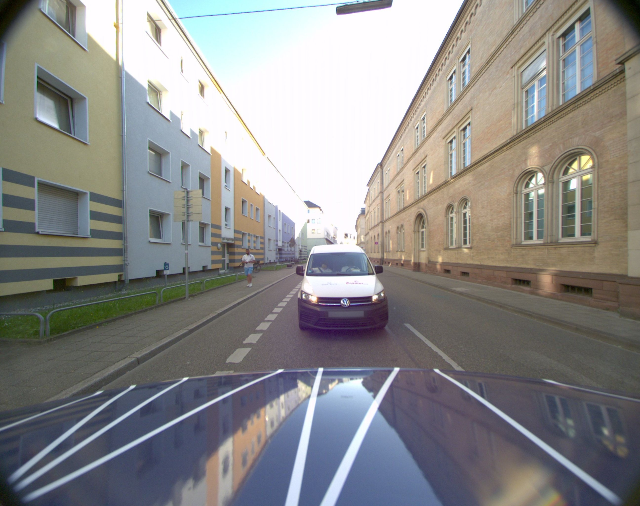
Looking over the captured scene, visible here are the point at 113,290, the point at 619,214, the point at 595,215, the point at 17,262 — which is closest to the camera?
the point at 17,262

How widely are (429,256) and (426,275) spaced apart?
4.57ft

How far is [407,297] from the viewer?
28.3 feet

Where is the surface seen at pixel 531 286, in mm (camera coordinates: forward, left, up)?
(7895, -7398, -1075)

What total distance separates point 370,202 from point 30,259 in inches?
1550

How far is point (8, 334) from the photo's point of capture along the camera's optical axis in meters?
4.06

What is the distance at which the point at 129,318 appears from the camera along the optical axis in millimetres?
5384

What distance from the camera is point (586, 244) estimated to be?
6.41 metres

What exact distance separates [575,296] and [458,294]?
10.5ft

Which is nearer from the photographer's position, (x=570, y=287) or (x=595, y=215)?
(x=595, y=215)

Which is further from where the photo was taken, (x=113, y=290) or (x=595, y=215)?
(x=113, y=290)

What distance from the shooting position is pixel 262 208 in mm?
23574

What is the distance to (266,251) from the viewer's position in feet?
80.7

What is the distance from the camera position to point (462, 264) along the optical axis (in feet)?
40.2

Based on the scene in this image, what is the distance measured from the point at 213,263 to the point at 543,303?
15219 millimetres

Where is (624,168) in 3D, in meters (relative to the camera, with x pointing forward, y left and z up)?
(5.42, -7.31, 2.10)

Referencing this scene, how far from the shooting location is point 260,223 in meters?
22.8

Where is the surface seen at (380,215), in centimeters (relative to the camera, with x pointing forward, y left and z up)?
(3137, -829, 558)

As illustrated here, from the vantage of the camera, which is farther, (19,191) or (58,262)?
(58,262)

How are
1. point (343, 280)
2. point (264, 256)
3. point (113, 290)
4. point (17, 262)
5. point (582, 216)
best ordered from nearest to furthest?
point (343, 280), point (17, 262), point (582, 216), point (113, 290), point (264, 256)

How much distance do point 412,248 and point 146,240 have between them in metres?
18.7

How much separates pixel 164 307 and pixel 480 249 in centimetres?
1292

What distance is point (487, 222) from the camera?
10.3 meters
